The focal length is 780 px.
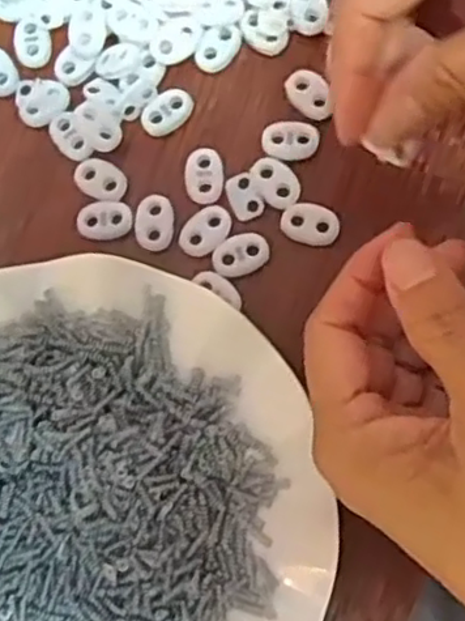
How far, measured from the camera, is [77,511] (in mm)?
291

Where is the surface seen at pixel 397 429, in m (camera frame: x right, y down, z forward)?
(0.048, 0.035, 0.234)

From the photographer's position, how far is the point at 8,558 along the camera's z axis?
0.943 ft

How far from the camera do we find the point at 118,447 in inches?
11.32

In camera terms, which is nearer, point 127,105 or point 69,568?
point 69,568

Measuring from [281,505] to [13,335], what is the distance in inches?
4.63

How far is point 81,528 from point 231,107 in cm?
17.8

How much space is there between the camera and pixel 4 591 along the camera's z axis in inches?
11.19

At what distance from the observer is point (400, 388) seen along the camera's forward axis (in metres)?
0.275

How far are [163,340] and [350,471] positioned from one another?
0.301ft

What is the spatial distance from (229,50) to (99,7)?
0.189 ft

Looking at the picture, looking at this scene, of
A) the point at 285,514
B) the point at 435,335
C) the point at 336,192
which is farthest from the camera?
the point at 336,192

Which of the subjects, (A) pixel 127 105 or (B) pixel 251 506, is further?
(A) pixel 127 105

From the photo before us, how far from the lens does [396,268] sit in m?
0.243

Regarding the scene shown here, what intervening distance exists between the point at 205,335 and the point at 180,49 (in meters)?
0.121

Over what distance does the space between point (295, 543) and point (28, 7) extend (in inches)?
9.67

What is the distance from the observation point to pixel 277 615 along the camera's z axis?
0.276 meters

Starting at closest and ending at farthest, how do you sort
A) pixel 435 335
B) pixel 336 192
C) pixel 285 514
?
pixel 435 335 < pixel 285 514 < pixel 336 192

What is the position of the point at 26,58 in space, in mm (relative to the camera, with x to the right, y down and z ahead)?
(-89, -109, 331)

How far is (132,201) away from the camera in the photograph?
0.319 metres

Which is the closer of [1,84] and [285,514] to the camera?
[285,514]

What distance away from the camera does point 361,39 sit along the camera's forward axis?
23.1 cm

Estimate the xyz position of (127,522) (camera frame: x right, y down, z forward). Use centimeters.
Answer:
(-3.9, 7.7, 28.9)
